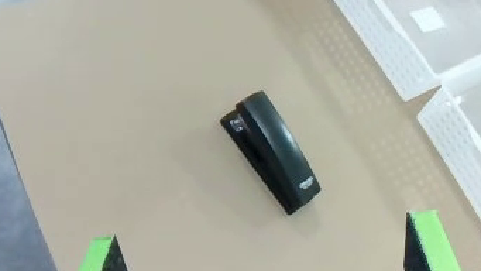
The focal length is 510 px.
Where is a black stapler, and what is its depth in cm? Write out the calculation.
Location: (257, 127)
Endpoints: (239, 103), (308, 200)
Size in pixels = sqrt((308 - 239)^2 + (200 - 103)^2) = 119 px
Physical size ≈ 11.1 cm
Depth = focal length * physical size / size in pixels = 510 * 11.1 / 119 = 47.6 cm
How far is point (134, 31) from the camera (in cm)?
55.0
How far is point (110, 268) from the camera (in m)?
0.125
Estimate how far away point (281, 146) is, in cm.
46.5
